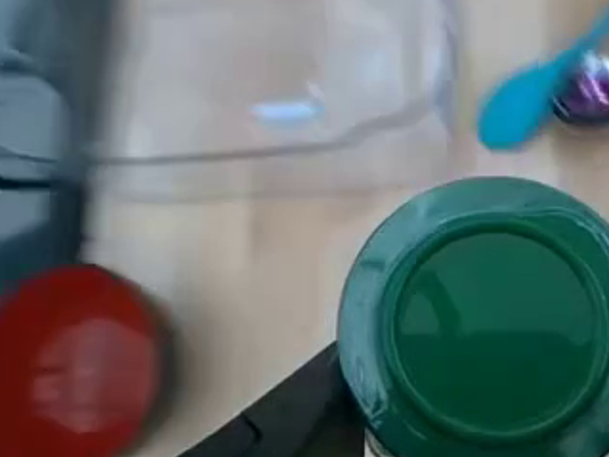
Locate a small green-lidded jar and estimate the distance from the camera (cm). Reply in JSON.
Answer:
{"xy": [499, 326], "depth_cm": 7.9}

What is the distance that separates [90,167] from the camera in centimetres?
44.0

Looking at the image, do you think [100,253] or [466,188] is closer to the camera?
[466,188]

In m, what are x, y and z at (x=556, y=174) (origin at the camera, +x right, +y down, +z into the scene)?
(0.144, -0.031, 0.338)

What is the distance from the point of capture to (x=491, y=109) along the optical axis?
355 mm

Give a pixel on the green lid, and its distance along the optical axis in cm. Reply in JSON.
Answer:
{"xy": [378, 433], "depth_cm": 8.2}

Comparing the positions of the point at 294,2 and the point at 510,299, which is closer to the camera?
the point at 510,299

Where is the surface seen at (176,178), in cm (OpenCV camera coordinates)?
(-8.0, -3.2, 42.1)

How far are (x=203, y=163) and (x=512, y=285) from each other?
0.353 m

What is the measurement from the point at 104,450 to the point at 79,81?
0.243 metres

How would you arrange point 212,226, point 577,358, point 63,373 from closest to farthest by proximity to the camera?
point 577,358
point 63,373
point 212,226

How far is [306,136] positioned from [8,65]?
0.248 m

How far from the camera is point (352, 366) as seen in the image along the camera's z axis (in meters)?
0.084

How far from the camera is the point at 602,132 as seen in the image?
0.335 meters

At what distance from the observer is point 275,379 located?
0.363 meters

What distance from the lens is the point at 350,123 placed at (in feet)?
1.281

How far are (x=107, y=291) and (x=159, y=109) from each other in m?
0.144

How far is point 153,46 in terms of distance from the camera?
456 mm

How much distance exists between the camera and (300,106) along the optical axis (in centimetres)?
40.6
